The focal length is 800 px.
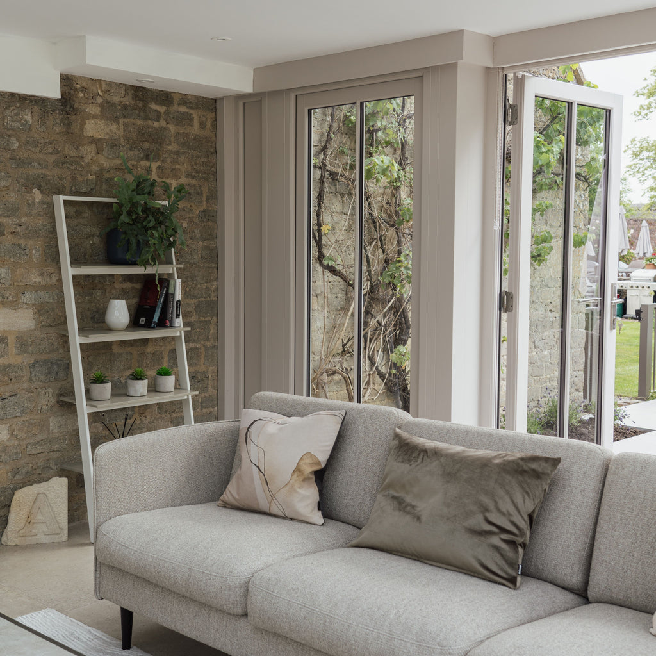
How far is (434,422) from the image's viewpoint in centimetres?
275

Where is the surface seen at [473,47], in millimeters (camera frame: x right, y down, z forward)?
(667, -1291, 3678)

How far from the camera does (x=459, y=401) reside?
389cm

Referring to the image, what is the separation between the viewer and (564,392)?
399 cm

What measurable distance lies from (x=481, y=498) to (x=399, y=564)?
12.2 inches

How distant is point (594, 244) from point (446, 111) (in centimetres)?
96

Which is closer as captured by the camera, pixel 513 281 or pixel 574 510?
pixel 574 510

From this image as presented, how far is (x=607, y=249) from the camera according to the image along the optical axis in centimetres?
386

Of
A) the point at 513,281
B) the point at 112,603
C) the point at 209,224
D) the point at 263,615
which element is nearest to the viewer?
the point at 263,615

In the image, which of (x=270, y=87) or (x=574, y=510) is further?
(x=270, y=87)

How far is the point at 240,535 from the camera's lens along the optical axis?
2562 millimetres

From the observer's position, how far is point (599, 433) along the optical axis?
3941 mm

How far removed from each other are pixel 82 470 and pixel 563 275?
8.44 ft

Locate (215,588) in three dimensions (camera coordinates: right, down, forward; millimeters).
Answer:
(-332, 768, 2361)

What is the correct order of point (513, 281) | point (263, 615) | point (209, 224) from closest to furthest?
point (263, 615) → point (513, 281) → point (209, 224)

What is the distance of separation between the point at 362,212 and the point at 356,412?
161 centimetres

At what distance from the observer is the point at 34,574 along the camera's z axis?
139 inches

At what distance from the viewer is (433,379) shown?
3930mm

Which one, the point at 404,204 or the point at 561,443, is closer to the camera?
the point at 561,443

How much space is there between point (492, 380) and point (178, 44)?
2267 mm

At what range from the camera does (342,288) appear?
14.4 ft

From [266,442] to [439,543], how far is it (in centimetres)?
83

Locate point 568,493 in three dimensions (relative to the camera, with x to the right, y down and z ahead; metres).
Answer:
(0.69, 0.48, 2.31)
